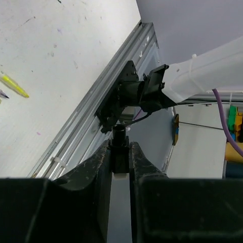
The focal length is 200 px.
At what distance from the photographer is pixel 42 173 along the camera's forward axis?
325 mm

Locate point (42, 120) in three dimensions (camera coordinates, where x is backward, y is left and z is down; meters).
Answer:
(-0.316, 0.124, -0.002)

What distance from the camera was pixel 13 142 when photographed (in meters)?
0.279

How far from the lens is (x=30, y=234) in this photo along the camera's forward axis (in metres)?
0.034

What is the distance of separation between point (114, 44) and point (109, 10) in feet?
0.239

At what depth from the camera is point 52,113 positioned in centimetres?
33.2

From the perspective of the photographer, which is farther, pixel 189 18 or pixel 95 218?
pixel 189 18

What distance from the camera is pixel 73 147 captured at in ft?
1.254

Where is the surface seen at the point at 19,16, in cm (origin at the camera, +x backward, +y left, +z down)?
(-27.2, 13.8, -14.2)

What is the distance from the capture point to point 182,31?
24.13 inches

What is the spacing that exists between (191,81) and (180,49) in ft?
1.222

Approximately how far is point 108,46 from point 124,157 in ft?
1.225

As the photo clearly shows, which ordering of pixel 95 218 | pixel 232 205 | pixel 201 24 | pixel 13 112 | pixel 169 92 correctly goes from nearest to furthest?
1. pixel 232 205
2. pixel 95 218
3. pixel 13 112
4. pixel 169 92
5. pixel 201 24

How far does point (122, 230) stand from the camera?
0.574 metres

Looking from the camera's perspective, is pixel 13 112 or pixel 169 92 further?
pixel 169 92

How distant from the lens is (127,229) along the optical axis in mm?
606

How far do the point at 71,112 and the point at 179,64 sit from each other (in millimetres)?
221

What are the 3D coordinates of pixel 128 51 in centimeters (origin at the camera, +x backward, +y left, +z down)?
(-53.4, -2.0, -18.9)

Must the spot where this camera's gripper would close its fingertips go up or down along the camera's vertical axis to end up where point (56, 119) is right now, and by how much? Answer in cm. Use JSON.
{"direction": "up", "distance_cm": 2.2}

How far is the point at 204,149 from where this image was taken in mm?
2531

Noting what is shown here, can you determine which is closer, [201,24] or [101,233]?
[101,233]

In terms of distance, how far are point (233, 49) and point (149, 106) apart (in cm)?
19.2

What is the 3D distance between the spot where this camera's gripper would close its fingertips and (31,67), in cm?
21.8

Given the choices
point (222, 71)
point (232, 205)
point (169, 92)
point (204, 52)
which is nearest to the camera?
point (232, 205)

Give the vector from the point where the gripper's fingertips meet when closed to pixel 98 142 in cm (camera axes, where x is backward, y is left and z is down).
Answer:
(-30.1, 5.1, 2.9)

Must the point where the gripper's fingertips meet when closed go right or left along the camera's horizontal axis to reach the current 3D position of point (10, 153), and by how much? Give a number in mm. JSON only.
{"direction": "left", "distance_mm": 152}

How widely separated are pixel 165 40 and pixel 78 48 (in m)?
0.389
